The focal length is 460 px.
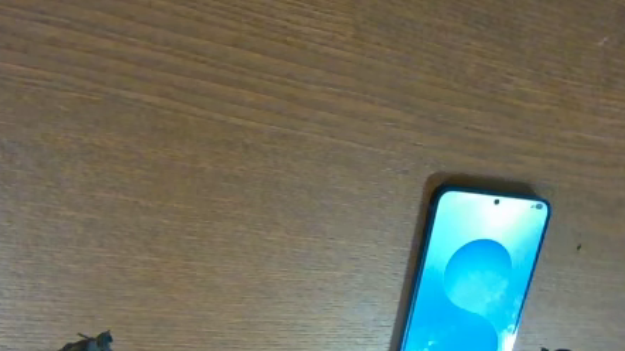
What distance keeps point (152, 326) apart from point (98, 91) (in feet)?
0.399

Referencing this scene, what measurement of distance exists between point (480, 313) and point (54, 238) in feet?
0.780

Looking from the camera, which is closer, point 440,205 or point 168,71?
point 168,71

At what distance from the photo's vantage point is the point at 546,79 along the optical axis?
258 millimetres

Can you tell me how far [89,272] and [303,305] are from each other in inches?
4.40

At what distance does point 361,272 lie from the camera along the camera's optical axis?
0.852 feet

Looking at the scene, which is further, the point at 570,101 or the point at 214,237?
the point at 570,101

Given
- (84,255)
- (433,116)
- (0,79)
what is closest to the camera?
(0,79)

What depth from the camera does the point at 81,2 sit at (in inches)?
8.16

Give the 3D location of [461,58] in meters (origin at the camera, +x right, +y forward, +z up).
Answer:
(0.080, 0.245, 0.062)

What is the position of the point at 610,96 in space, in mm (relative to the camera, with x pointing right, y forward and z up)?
(178, 268, 47)

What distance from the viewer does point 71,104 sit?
0.703 ft

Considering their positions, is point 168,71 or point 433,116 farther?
point 433,116

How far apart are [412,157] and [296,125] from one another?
0.067 meters

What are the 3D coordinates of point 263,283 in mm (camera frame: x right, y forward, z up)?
(-26, 250, -59)

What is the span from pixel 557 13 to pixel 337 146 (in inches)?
5.61

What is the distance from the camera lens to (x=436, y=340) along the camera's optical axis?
27.0cm

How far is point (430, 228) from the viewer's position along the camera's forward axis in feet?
0.835

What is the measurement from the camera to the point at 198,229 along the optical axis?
237mm

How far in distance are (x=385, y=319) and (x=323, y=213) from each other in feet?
0.258

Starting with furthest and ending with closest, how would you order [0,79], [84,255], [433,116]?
[433,116] > [84,255] > [0,79]

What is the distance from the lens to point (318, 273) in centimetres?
25.5

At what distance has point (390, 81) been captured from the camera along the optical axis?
241 mm
